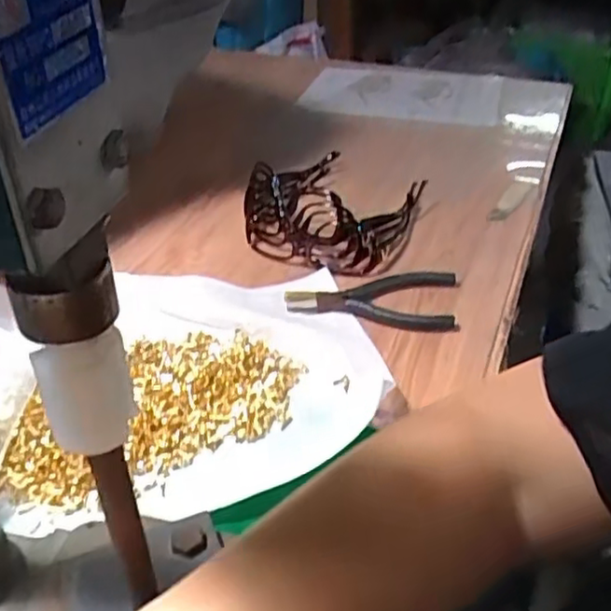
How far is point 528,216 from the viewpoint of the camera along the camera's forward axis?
0.719 m

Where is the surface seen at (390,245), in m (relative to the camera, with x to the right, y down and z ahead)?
(0.081, -0.057, 0.640)

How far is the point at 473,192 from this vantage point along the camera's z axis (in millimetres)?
760

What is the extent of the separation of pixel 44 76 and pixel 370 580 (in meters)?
0.205

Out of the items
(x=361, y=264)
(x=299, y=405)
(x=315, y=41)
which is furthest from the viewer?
(x=315, y=41)

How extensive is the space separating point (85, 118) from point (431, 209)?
0.582 metres

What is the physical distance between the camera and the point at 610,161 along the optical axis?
1.137m

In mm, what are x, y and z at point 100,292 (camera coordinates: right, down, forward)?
(-62, -4, 204)

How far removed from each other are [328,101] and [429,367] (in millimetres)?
654

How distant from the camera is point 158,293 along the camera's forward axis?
0.554 metres

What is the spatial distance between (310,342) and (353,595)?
0.295m

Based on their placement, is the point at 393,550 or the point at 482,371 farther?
the point at 482,371

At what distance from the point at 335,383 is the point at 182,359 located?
115 mm

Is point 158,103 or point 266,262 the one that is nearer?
point 266,262

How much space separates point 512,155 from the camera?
872 millimetres

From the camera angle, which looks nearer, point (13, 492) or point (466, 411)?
point (466, 411)

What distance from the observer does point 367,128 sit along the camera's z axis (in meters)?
0.904

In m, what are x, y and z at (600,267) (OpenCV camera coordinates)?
(0.381, -0.049, 0.861)

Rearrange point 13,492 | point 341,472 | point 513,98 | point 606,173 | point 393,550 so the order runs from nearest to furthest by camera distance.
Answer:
point 393,550, point 341,472, point 13,492, point 513,98, point 606,173

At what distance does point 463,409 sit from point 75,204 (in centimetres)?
20.0

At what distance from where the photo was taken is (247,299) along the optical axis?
0.579 metres

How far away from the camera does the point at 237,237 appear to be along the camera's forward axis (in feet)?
2.203

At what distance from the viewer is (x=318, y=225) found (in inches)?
25.25
